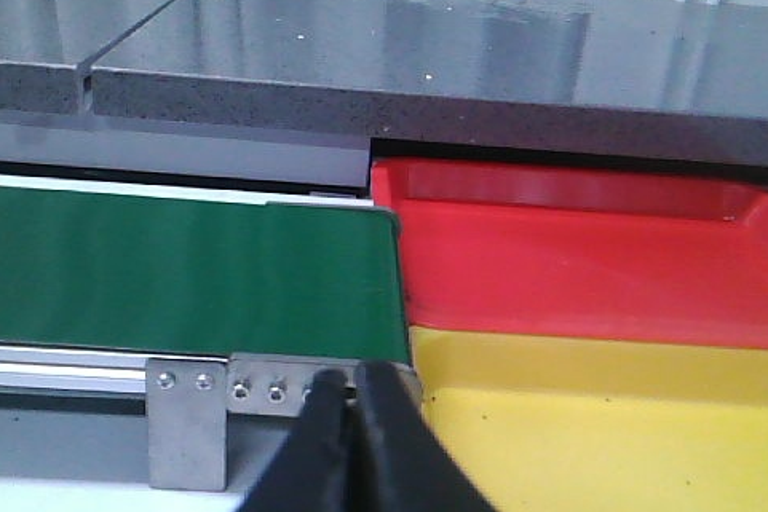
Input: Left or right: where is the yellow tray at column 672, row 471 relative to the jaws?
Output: right
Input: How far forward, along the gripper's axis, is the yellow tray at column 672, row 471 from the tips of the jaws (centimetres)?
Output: 21.3
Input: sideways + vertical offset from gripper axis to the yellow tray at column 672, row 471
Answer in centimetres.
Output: right by 15.0; down by 17.6
